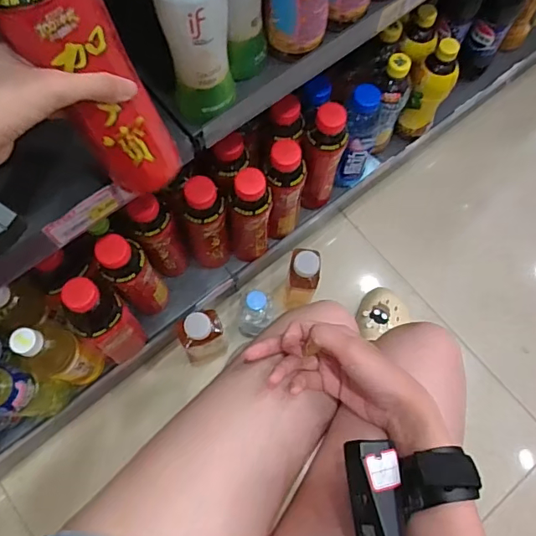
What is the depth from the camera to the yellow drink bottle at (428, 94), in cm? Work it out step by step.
Edge pixels: (457, 40), (401, 136)
Real size across the line of sight: about 18.0 cm
Size in pixels = sqrt((457 - 401)^2 + (136 - 40)^2) = 111 px
Focal length: about 490 px
Distance from the camera = focal length * real size / size in pixels = 490 * 18.0 / 111 = 79.5 cm
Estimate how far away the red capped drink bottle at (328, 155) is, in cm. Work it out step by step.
Edge pixels: (338, 102), (304, 208)
Real size across the line of sight: about 17.0 cm
Size in pixels = sqrt((338 - 304)^2 + (208 - 102)^2) = 111 px
Distance from the camera = focal length * real size / size in pixels = 490 * 17.0 / 111 = 75.0 cm
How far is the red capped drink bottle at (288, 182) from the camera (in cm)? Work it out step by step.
Edge pixels: (283, 138), (283, 238)
Real size across the line of sight: about 14.9 cm
Size in pixels = 238 - 138 = 100 px
Distance from the camera = focal length * real size / size in pixels = 490 * 14.9 / 100 = 73.0 cm
